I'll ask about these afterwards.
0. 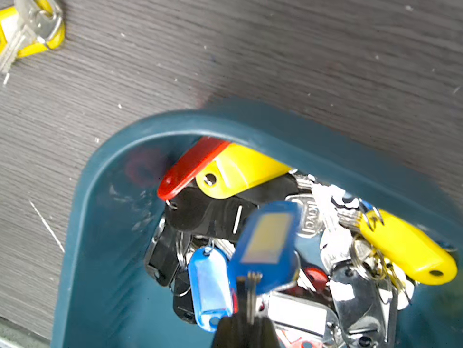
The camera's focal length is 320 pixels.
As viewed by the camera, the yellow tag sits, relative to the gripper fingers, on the right.
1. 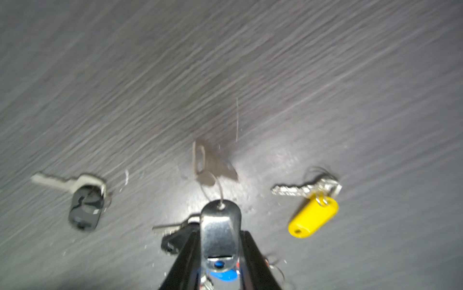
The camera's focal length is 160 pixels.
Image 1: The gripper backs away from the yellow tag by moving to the left.
